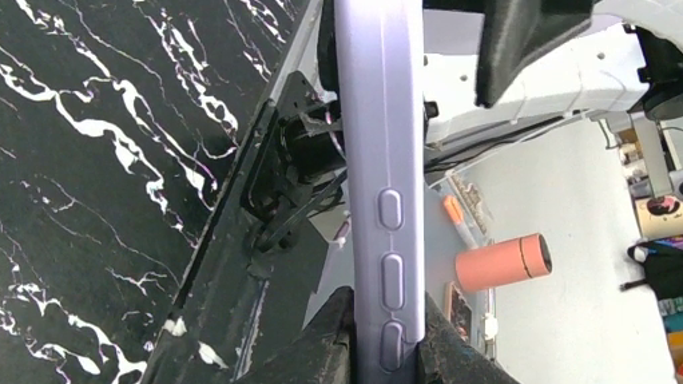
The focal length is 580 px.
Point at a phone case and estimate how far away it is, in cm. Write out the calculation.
Position in the image: (376, 165)
Opposite edges: (352, 239), (423, 238)
Apparent size = √((423 − 352)² + (239 − 238)²) = 71 px
Actual size ≈ 1.2 cm
Distance = focal length × actual size / apparent size = 580 × 1.2 / 71 = 9.8 cm
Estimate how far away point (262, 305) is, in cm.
46.9
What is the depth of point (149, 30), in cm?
43.8
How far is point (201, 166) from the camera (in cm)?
44.9
